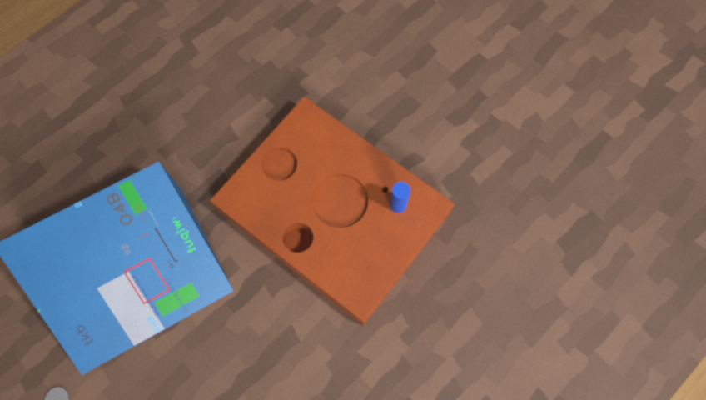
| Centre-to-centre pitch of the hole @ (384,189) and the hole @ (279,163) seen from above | 10.4 cm |
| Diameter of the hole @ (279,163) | 3.4 cm |
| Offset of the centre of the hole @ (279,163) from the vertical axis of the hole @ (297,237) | 7.6 cm |
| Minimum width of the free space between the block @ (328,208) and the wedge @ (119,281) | 2.1 cm |
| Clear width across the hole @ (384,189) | 0.7 cm |
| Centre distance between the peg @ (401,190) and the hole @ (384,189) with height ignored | 2.0 cm |
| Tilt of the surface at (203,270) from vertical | 59 deg |
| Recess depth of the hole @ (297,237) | 2.2 cm |
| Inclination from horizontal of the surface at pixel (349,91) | 0 deg |
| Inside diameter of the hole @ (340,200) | 5.3 cm |
